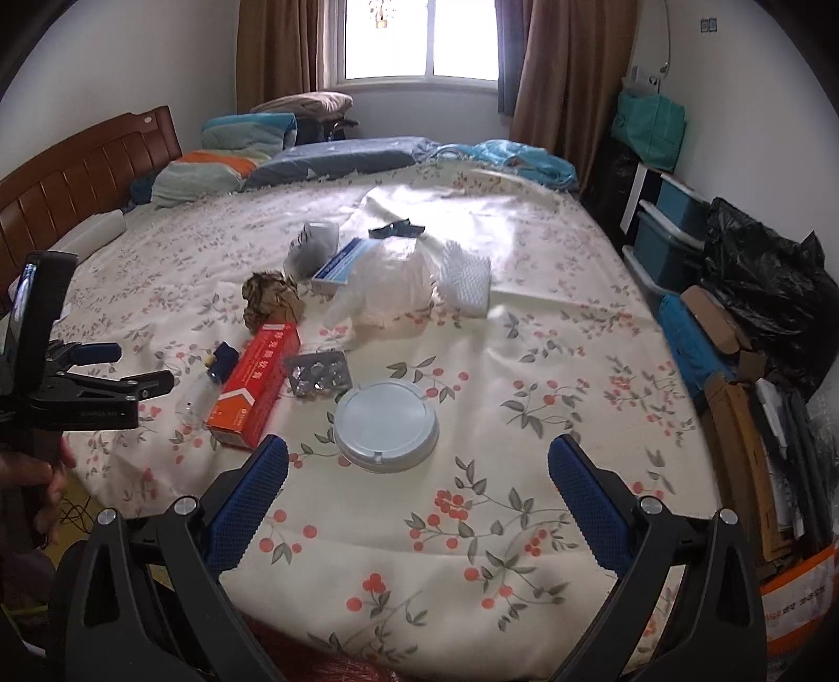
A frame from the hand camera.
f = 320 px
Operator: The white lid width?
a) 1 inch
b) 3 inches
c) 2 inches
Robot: b) 3 inches
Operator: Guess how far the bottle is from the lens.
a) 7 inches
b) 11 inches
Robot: b) 11 inches
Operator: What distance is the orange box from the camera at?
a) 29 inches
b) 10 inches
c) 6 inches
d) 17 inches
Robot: b) 10 inches
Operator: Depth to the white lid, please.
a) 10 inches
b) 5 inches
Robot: a) 10 inches
